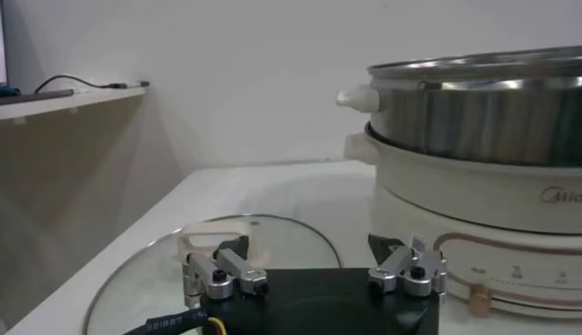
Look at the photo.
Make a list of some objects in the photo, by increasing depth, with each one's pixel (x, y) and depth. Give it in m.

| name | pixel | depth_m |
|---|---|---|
| stainless steel steamer pot | [519, 107] | 0.211 |
| white electric cooker | [476, 158] | 0.235 |
| glass pot lid | [149, 284] | 0.360 |
| white wall shelf | [24, 109] | 0.443 |

